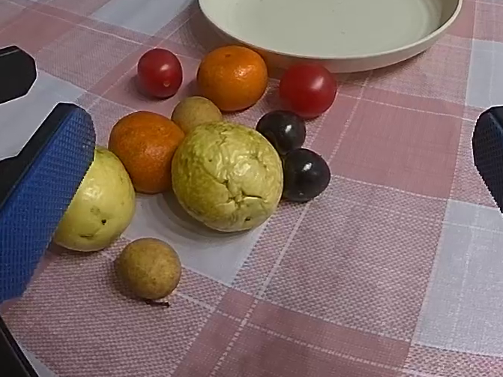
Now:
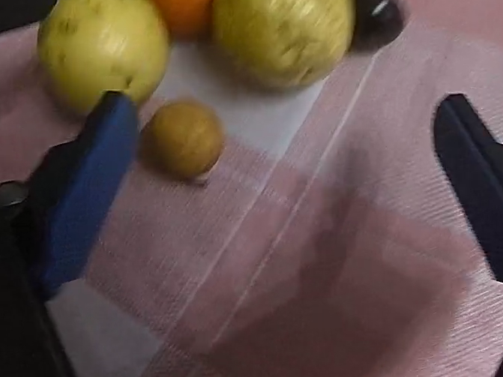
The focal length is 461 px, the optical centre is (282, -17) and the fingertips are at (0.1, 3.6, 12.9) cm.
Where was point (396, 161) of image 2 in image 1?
[327, 285]
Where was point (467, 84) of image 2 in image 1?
[387, 221]
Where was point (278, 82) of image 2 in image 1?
[224, 227]
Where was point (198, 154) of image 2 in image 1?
[160, 281]
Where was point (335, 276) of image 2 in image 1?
[278, 375]
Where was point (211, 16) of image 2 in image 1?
[170, 174]
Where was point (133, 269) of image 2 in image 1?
[106, 371]
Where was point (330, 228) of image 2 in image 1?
[272, 340]
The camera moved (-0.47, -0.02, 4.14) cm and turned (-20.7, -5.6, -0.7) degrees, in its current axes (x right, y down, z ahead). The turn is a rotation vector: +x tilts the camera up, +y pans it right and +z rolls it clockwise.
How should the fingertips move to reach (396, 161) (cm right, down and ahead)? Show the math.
Match in image 1: (327, 285)
Lens distortion: too large to triangulate
Depth ≈ 14.1 cm
Right of the camera ≈ 3.8 cm
Down from the camera ≈ 5.9 cm
Offset = (right, down, depth) - fingertips = (3.8, 5.9, 14.1) - (0.1, 3.6, 12.9) = (3.7, 2.3, 1.2) cm
Between the fingers? no
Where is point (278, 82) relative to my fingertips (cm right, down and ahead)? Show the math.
Match in image 1: (224, 227)
Lens distortion: too large to triangulate
Depth ≈ 14.3 cm
Right of the camera = (x - centre x) · depth / focal length = (278 - 282) · 14.3 / 461 = -0.1 cm
Down from the camera = (y - centre y) · depth / focal length = (82 - (-17)) · 14.3 / 461 = 3.1 cm
Offset = (right, down, depth) - fingertips = (-0.1, 3.1, 14.3) - (0.1, 3.6, 12.9) = (-0.2, -0.5, 1.4) cm
Between the fingers? maybe
